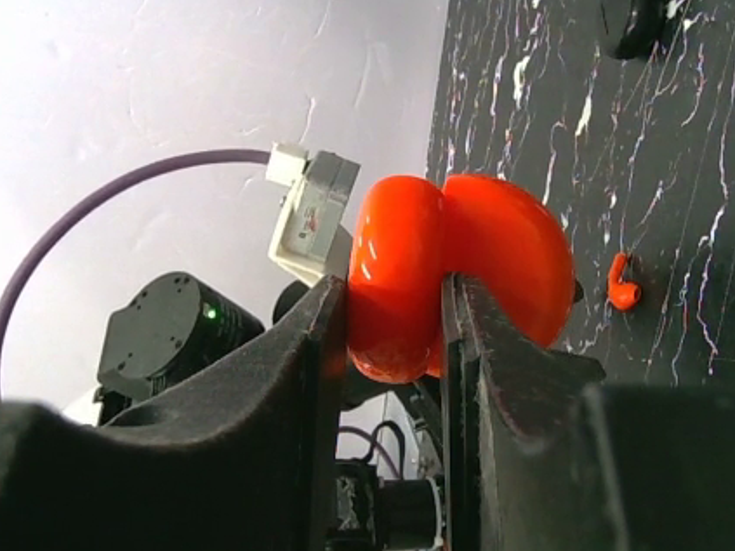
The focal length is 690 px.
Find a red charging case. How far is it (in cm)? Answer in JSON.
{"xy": [489, 240], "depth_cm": 14.9}
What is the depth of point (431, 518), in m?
0.60
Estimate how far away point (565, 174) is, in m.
0.46
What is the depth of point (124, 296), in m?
0.81
